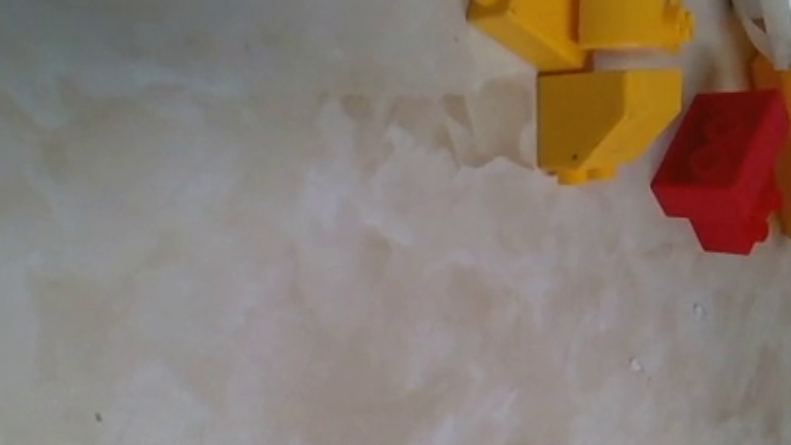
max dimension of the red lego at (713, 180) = 6.3 cm
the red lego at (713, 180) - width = 4.0 cm
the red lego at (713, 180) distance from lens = 27.3 cm
